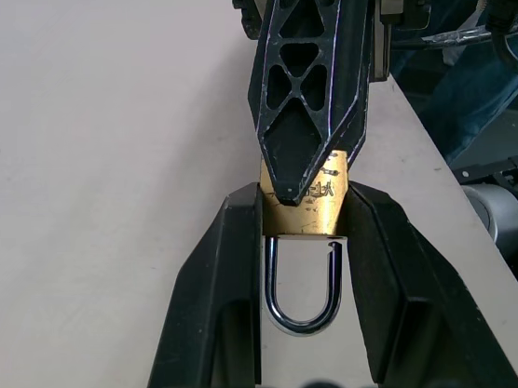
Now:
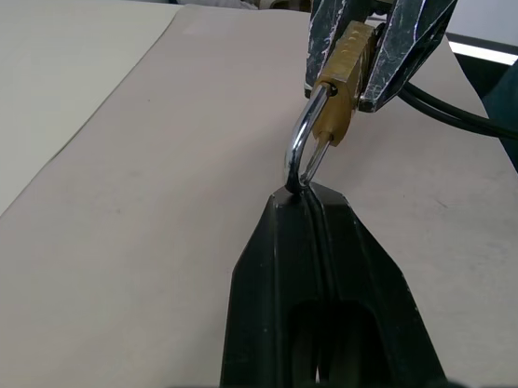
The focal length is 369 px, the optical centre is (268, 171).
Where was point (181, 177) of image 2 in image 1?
[44, 136]
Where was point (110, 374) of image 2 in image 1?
[14, 364]
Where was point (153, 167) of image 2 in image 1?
[6, 133]
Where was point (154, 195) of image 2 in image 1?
[16, 165]
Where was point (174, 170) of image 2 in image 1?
[34, 131]
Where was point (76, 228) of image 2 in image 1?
out of view
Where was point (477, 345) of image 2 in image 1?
hidden
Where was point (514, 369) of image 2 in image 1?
hidden
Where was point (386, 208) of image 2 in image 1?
hidden
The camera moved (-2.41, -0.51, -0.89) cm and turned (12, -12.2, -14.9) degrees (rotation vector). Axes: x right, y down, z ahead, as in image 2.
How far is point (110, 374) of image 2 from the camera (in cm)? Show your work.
Same point in image 1: (14, 364)
Lens distortion: small
With the camera's turn undone = (14, 364) rotated by (-12, 12.2, 14.9) degrees = (47, 375)
Shift in x = 47 − 110 = -63 px
Pixels from centre = 47 − 268 = -221 px
Depth = (focal length × move right − pixels from centre × move ahead) / shift = (369 × (-2.41) − (-221) × (-0.89)) / (-63) = (-889.29 − 196.69) / (-63) = -1085.98 / (-63) = 17.2 cm
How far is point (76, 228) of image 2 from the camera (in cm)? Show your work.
Same point in image 1: out of view, so can't triangulate
Estimated depth ≈ 23.1 cm
